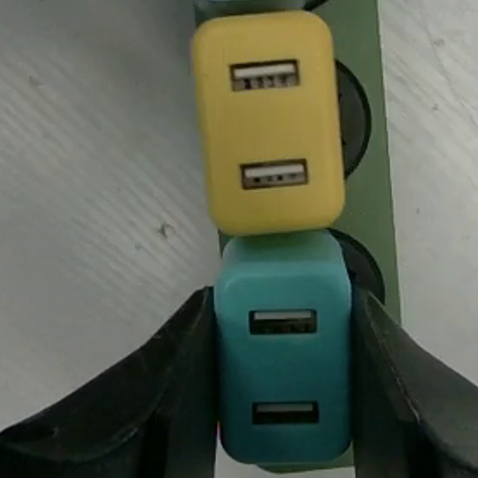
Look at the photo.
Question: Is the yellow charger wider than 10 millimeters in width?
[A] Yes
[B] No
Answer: [A] Yes

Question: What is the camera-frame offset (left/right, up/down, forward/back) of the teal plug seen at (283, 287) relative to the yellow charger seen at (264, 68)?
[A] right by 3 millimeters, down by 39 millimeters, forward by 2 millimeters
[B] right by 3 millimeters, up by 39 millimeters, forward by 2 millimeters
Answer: [A] right by 3 millimeters, down by 39 millimeters, forward by 2 millimeters

